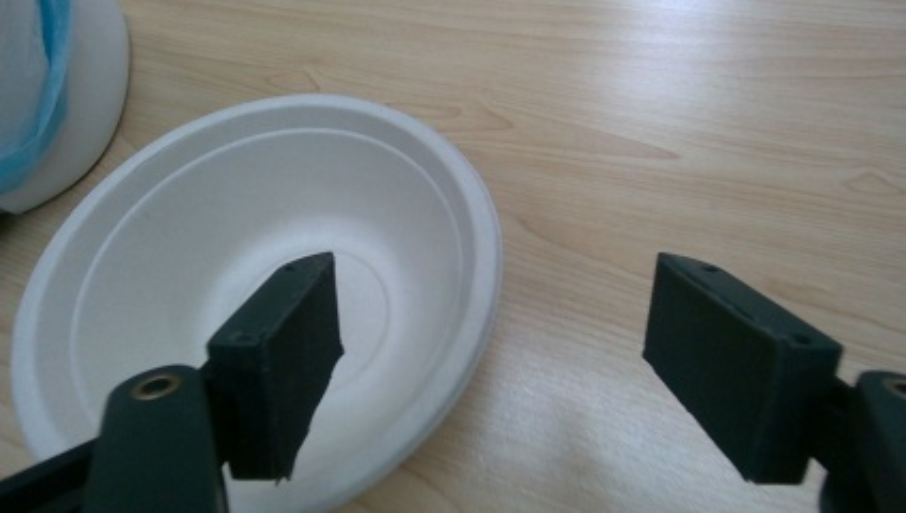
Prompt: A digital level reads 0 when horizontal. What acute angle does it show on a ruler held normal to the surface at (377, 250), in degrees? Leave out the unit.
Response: 87

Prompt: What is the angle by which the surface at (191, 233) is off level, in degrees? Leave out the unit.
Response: 69

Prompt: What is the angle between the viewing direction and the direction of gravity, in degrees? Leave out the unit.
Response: 30

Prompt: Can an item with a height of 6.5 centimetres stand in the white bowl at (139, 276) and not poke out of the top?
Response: No

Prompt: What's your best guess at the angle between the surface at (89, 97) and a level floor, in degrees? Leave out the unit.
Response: 82

